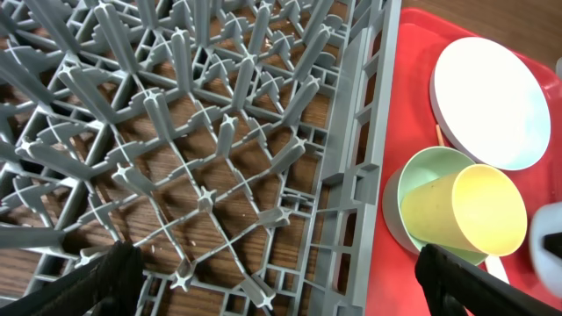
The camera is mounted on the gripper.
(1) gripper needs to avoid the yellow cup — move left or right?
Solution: Left.
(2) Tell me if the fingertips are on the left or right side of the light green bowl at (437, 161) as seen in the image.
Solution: Left.
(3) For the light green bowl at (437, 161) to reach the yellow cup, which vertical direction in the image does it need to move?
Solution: Down.
